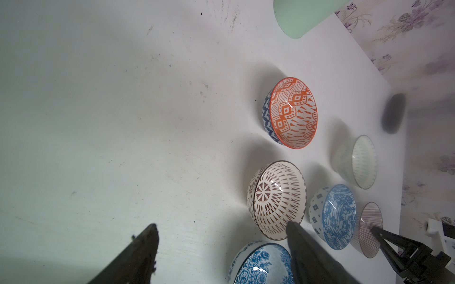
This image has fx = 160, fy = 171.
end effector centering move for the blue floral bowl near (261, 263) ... 6.5 cm right / 22.1 cm down.
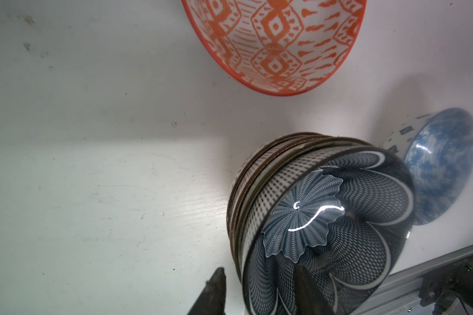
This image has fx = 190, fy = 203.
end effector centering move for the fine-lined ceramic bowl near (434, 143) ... 20.9 cm right / 0.9 cm up.
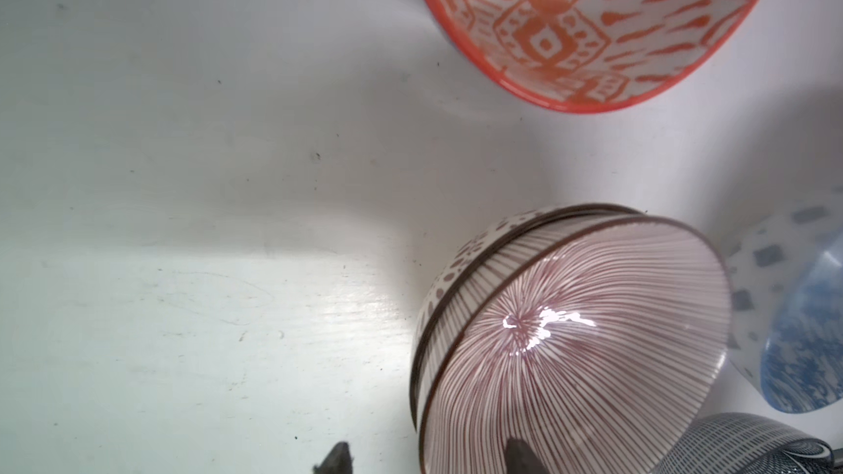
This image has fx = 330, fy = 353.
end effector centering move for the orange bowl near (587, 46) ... 5.4 cm right / 10.1 cm up.
